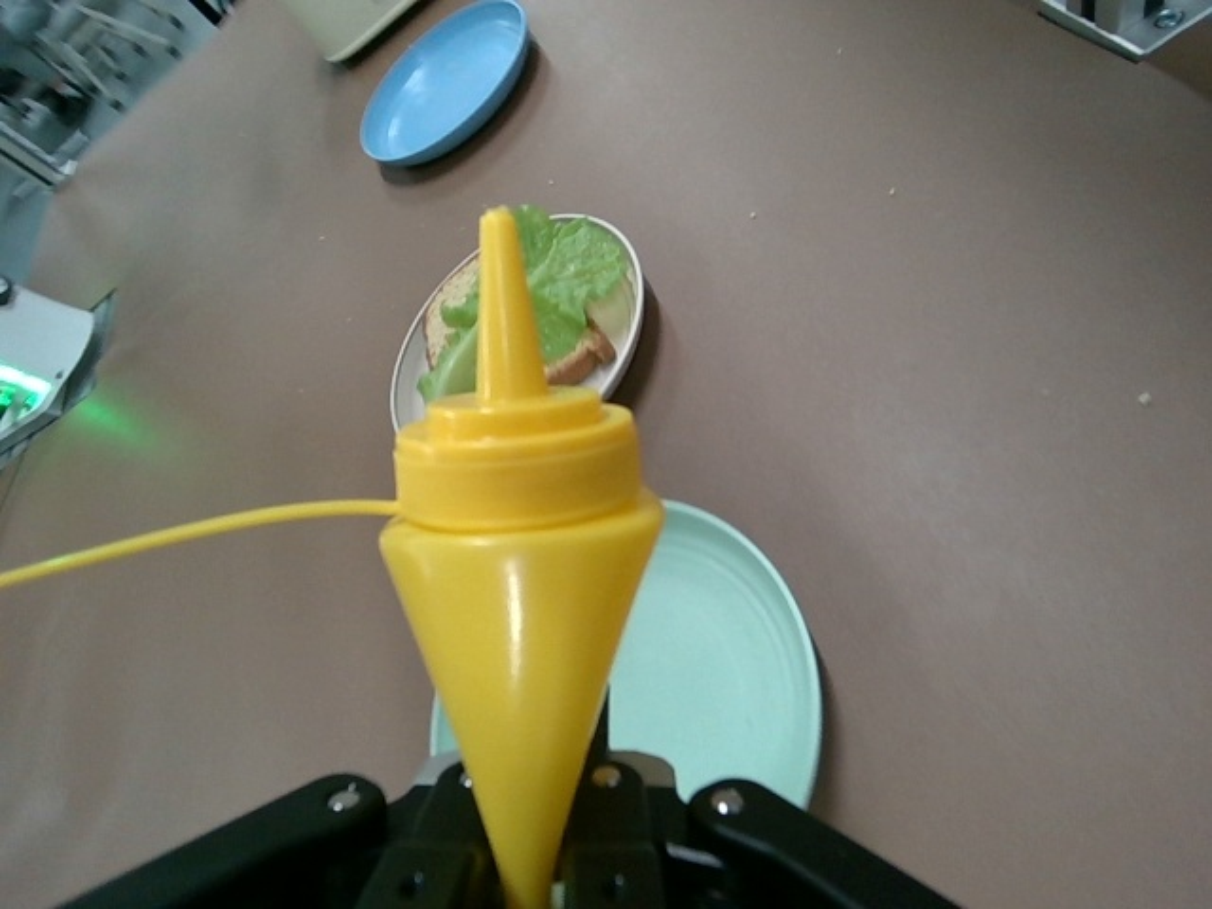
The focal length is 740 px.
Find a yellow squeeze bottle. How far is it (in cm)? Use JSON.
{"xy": [519, 540], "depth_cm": 10.1}
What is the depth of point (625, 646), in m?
0.358
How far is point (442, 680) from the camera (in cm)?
10.7
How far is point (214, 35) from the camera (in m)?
1.277
